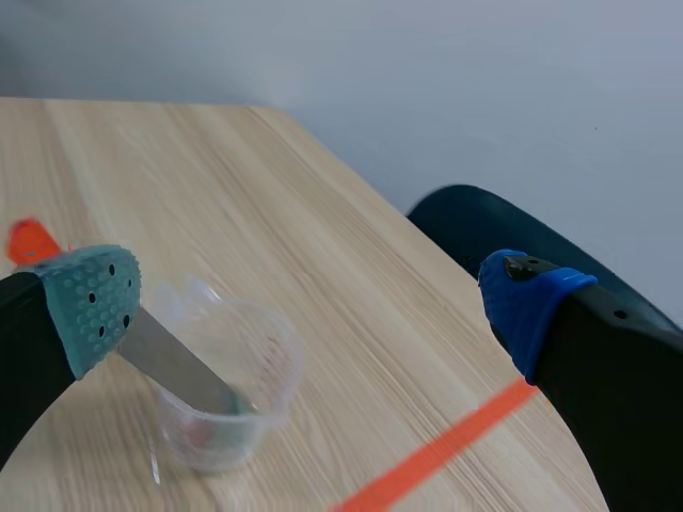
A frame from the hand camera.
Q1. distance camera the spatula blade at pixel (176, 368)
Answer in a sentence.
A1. Relative to the camera, the spatula blade at pixel (176, 368) sits at a depth of 25.1cm.

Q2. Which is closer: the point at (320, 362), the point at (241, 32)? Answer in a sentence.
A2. Of the point at (320, 362) and the point at (241, 32), the camera is closer to the point at (320, 362).

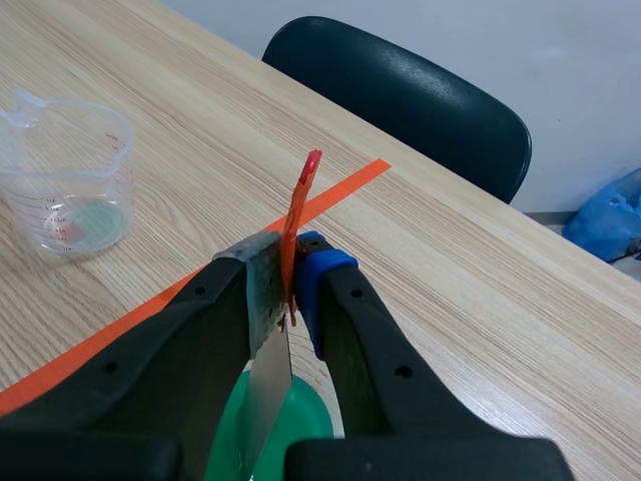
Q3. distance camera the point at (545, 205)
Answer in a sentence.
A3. Relative to the camera, the point at (545, 205) sits at a depth of 162.6cm.

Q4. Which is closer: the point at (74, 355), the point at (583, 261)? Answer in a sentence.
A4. Of the point at (74, 355) and the point at (583, 261), the camera is closer to the point at (74, 355).

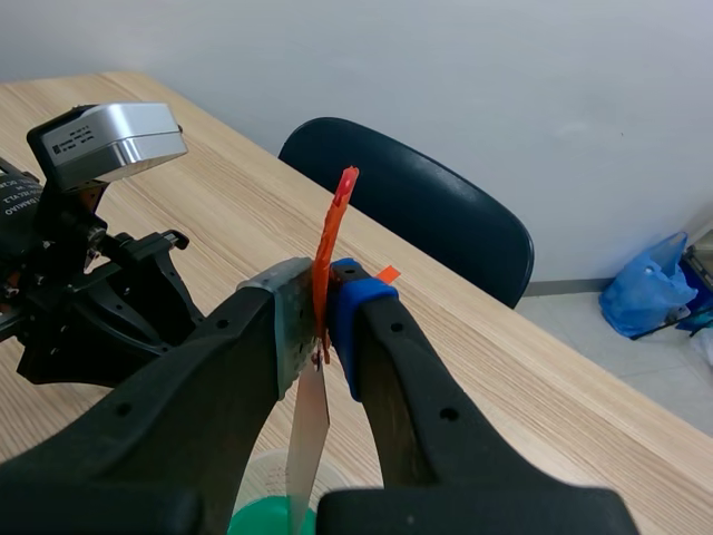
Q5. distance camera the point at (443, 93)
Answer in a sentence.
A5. Relative to the camera, the point at (443, 93) sits at a depth of 102.2cm.

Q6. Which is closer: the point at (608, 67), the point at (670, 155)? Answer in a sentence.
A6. Of the point at (608, 67) and the point at (670, 155), the camera is closer to the point at (608, 67).

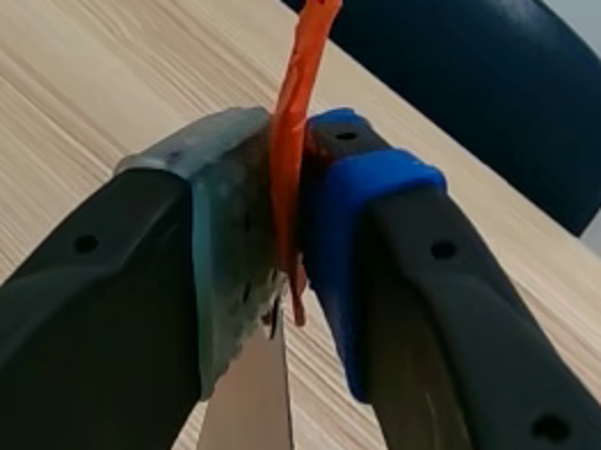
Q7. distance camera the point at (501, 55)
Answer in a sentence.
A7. Relative to the camera, the point at (501, 55) sits at a depth of 63.1cm.

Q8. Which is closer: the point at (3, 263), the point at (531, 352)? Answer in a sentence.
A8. Of the point at (3, 263) and the point at (531, 352), the camera is closer to the point at (531, 352).

